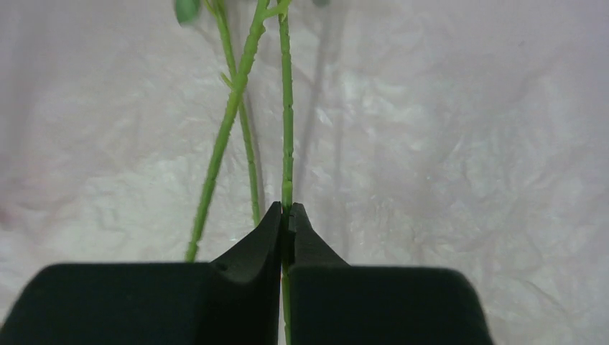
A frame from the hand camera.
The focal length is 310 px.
Point (76, 153) is farther from the camera than point (282, 244) by 5 inches.
Point (313, 63) is at a depth of 8 inches.
Point (290, 49) lies at roughly 9 inches from the camera.
Taking depth into account, point (76, 153) and point (503, 85) are 12 inches apart.
